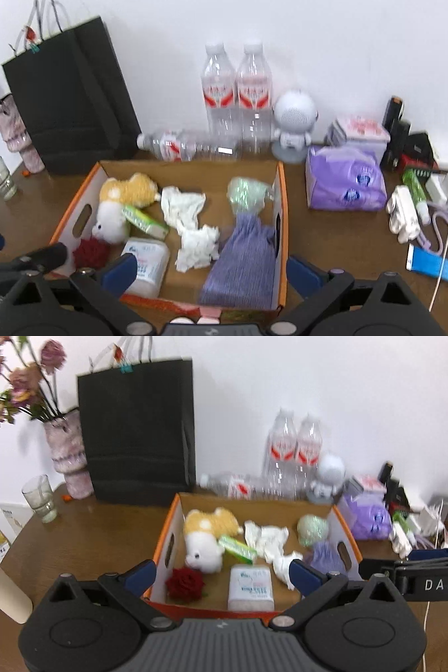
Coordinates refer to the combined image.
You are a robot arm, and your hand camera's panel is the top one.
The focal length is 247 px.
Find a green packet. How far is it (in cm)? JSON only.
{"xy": [143, 220], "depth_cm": 34.3}
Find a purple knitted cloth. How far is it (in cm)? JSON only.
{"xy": [241, 267], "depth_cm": 29.1}
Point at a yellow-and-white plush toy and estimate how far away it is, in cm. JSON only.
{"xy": [119, 205], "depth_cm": 37.8}
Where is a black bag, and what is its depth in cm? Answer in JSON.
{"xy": [69, 99], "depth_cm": 38.1}
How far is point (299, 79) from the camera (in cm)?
40.8
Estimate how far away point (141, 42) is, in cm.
39.5
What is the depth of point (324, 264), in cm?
31.5
